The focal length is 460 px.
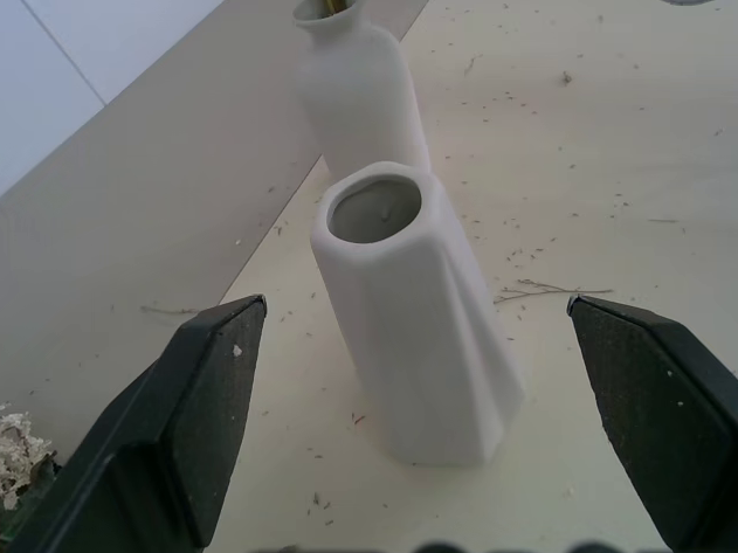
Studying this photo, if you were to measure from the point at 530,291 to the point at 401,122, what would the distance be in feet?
0.457

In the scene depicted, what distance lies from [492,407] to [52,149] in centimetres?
63.4

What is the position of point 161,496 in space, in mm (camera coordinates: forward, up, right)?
(64, -31, -29)

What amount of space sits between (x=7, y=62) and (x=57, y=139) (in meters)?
0.094

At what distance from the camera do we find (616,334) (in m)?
0.086

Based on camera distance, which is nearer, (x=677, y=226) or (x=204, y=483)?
(x=204, y=483)

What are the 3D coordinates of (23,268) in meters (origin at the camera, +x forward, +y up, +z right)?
(0.434, 0.008, -0.328)

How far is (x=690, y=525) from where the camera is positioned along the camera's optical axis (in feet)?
0.217

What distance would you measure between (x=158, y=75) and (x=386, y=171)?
2.114 feet

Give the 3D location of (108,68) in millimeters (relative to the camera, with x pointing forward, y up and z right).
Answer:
(621, 283, -354)

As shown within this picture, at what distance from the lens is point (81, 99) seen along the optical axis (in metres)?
0.598

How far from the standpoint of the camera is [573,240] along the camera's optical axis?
283mm

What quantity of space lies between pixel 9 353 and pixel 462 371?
0.375 meters

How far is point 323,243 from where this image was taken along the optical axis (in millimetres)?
132

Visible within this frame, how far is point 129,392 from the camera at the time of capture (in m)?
0.067

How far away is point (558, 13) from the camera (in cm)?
45.7

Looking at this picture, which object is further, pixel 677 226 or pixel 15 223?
pixel 15 223

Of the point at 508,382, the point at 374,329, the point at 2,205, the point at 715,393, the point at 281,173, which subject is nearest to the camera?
the point at 715,393

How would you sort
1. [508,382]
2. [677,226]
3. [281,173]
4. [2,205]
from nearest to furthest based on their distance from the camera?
[508,382], [677,226], [281,173], [2,205]

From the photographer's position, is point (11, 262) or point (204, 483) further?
point (11, 262)

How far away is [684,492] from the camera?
0.067 metres

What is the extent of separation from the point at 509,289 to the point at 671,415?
20.7 centimetres

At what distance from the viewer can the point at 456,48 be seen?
463 millimetres
